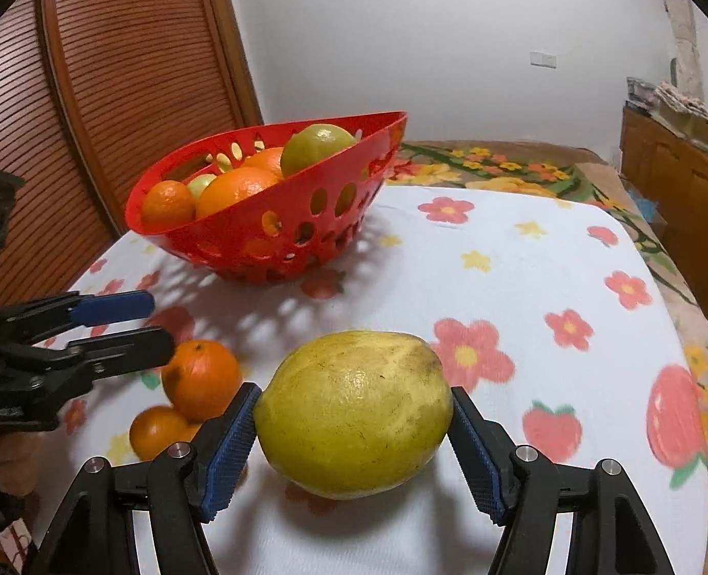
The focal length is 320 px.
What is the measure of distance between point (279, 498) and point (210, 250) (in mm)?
141

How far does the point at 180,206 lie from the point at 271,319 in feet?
0.336

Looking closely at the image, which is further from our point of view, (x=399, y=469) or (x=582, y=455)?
(x=582, y=455)

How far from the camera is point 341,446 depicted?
0.263 ft

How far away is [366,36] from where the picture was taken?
1.508 metres

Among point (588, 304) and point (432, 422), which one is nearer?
point (432, 422)

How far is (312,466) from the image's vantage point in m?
0.082

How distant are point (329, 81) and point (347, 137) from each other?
205.7cm

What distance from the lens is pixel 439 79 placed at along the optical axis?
5.255 feet

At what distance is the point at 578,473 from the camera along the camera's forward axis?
60 mm

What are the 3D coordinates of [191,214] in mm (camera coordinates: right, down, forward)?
(-114, -52, 198)

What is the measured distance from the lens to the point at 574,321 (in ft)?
0.555

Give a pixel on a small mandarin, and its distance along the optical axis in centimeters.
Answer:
(167,207), 17.7 centimeters

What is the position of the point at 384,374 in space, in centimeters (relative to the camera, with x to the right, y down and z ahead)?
(0.9, 2.5, 8.9)

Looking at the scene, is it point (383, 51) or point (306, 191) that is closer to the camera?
point (306, 191)

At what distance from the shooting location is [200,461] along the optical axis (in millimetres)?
68

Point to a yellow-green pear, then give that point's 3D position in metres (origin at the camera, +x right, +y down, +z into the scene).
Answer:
[352, 415], at (0.000, 0.036, 0.082)

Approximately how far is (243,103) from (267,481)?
1.404 metres

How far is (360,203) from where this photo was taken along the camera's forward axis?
206 mm
